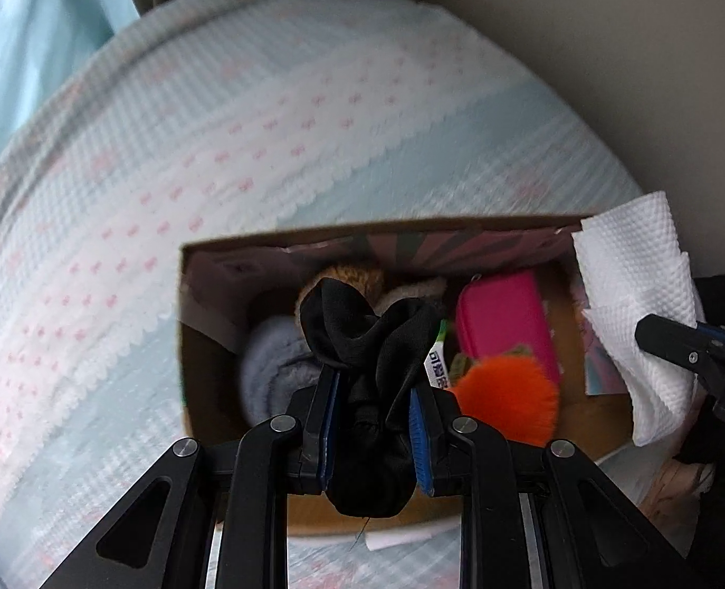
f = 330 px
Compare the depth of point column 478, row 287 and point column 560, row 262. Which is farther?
point column 560, row 262
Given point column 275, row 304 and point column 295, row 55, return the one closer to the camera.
point column 275, row 304
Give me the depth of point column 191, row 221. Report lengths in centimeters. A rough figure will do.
about 28 cm
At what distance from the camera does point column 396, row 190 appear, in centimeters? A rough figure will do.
about 29 cm
